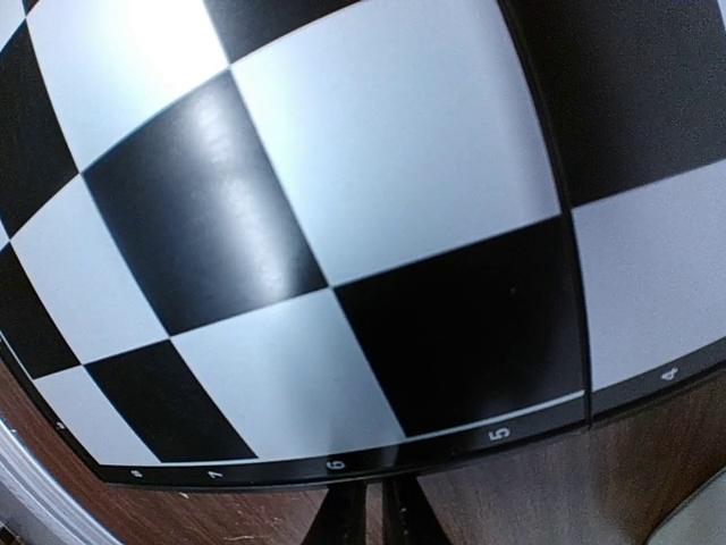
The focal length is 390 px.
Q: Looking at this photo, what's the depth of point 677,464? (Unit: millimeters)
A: Around 85 millimeters
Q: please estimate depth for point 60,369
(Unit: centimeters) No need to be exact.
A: Around 7 centimeters
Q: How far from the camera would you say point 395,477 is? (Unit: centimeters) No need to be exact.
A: Around 7 centimeters
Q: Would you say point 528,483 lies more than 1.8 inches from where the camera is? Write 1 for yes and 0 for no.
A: 1
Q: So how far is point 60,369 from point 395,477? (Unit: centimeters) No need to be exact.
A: Around 8 centimeters
